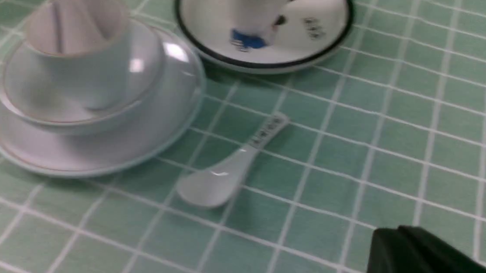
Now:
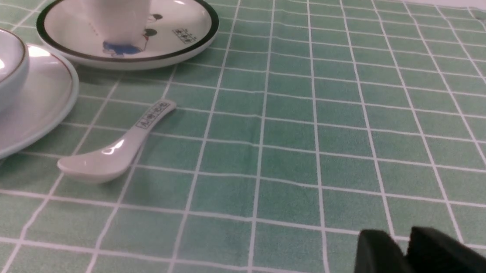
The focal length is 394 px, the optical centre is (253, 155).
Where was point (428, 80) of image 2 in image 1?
out of view
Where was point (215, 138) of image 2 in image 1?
[320, 165]
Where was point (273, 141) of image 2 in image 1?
[377, 178]
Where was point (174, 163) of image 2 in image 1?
[275, 189]
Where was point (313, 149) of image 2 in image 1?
[416, 196]
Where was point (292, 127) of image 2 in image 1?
[401, 165]
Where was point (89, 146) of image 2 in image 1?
[203, 158]
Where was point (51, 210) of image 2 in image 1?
[164, 223]
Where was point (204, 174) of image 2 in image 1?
[301, 207]
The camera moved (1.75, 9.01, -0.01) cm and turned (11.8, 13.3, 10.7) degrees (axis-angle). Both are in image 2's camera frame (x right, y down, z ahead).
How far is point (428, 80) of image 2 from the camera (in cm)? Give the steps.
Same point in image 1: out of view, so can't triangulate
Depth ≈ 43.4 cm
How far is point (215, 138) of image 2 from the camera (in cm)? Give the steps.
Same point in image 1: (320, 165)
Lens distortion: small
With the camera's turn undone = (320, 165) rotated by (-11.8, -13.3, -10.7) degrees = (237, 243)
Shift in y = 243 − 138 = 105 px
Pixels from centre = 243 − 155 = 88 px
Depth = (focal length × move down − pixels from centre × move ahead) ÷ shift = (394 × 9.01 − 88 × (-0.01)) ÷ 105 = (3549.94 − (-0.88)) ÷ 105 = 3550.82 ÷ 105 = 33.8 cm
